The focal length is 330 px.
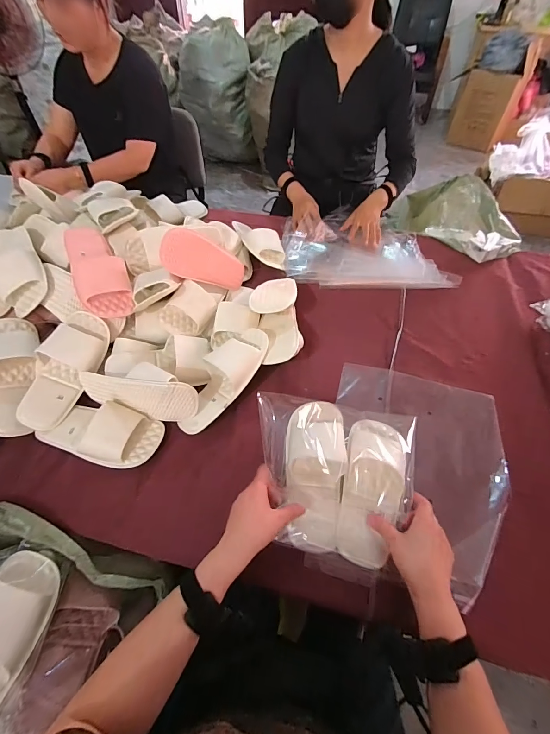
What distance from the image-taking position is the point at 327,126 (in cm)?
108.2

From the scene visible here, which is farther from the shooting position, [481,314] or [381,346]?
[481,314]

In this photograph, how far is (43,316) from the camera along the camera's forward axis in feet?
2.369

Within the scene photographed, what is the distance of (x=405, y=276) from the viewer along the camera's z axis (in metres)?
0.888

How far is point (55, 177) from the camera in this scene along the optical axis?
1132mm

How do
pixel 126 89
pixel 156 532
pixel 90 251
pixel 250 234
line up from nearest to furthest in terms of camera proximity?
pixel 156 532
pixel 90 251
pixel 250 234
pixel 126 89

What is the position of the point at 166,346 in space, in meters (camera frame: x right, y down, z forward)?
(-0.229, -0.044, 0.705)

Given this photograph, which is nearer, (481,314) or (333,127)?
(481,314)

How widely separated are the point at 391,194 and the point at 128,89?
1000 mm

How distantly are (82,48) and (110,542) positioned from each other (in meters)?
1.461

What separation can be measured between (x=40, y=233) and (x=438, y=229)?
4.253 ft

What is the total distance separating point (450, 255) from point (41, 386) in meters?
1.091

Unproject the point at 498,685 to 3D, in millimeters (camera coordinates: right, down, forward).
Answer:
(623, 886, 927)

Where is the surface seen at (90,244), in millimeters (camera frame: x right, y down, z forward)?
(-406, -269, 732)

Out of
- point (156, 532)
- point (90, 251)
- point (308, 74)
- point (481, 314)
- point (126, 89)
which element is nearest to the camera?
point (156, 532)

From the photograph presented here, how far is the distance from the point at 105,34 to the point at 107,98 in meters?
0.176

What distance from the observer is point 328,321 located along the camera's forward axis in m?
0.806

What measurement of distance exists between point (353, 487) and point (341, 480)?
0.112 ft

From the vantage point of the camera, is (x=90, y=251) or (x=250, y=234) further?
(x=250, y=234)

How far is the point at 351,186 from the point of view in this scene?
1165 millimetres

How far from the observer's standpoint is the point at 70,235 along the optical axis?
2.358 ft

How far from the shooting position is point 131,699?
334 millimetres

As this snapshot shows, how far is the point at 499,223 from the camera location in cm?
127.9
